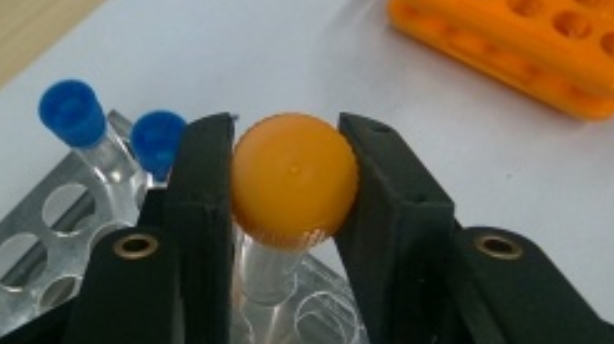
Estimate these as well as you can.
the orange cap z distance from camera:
8.0 centimetres
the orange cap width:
1.9 centimetres
